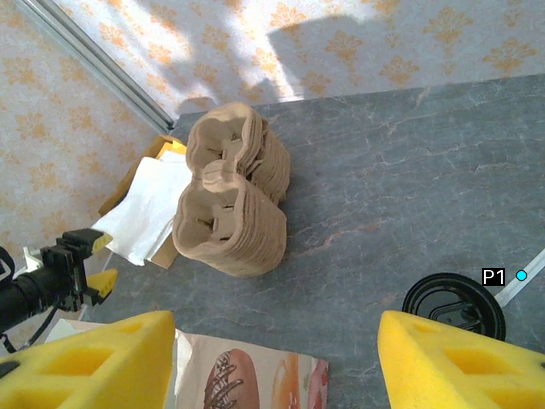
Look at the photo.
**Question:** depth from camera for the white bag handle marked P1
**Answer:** Maybe 353mm.

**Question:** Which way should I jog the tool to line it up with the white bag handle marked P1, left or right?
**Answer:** Right, judging by the image.

